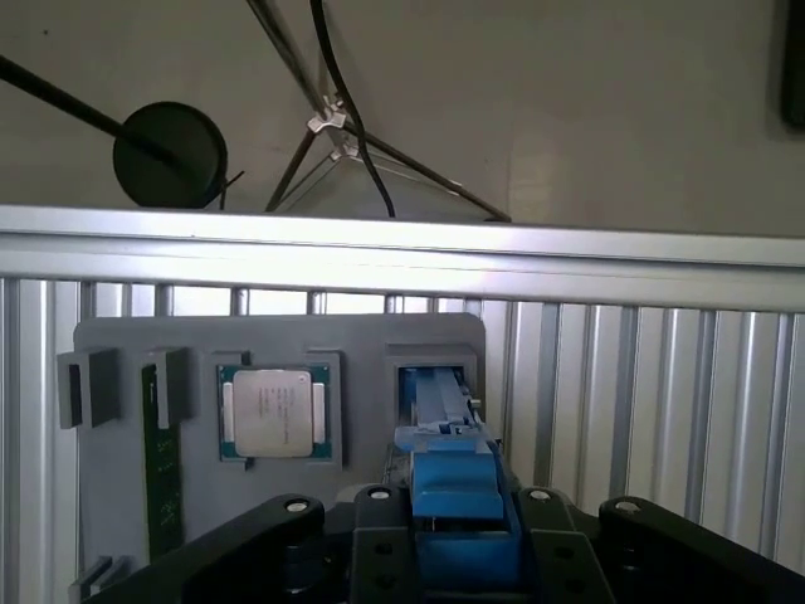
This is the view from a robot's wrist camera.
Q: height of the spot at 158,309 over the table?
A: roughly 0.000 m
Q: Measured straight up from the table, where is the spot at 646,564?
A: roughly 0.157 m
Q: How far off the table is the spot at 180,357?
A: roughly 0.017 m
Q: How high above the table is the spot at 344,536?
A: roughly 0.156 m
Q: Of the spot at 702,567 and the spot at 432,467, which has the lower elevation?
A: the spot at 432,467
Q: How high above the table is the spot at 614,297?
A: roughly 0.000 m
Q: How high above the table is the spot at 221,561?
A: roughly 0.173 m
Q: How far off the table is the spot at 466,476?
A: roughly 0.146 m
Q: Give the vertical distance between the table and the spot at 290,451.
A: roughly 0.021 m
